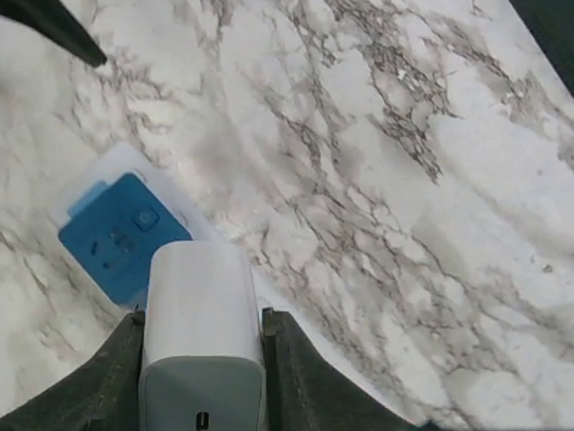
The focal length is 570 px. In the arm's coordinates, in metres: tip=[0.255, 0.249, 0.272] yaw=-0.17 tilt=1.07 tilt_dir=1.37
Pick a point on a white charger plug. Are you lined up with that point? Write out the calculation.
White charger plug: pixel (202, 376)
Where the gripper would land if lowered straight down: (218, 324)
Gap right in the image ≈ -0.004 m
Gap up in the image ≈ -0.013 m
Image right, in the arm's axes = (cos(yaw), sin(yaw)) = (cos(-0.17), sin(-0.17)) = (0.986, -0.169)
Image up, in the arm's axes = (-sin(yaw), cos(yaw)) = (0.169, 0.986)
Move = gap right · image right + gap up · image up = -0.004 · (0.986, -0.169) + (-0.013) · (0.169, 0.986) = (-0.006, -0.012) m
Goal = tip + move = (0.255, 0.249) + (-0.006, -0.012) = (0.249, 0.237) m
Distance to move = √((-0.006)² + (-0.012)²) = 0.013 m
Lined up (within 0.02 m)? 0.013 < 0.02, so yes
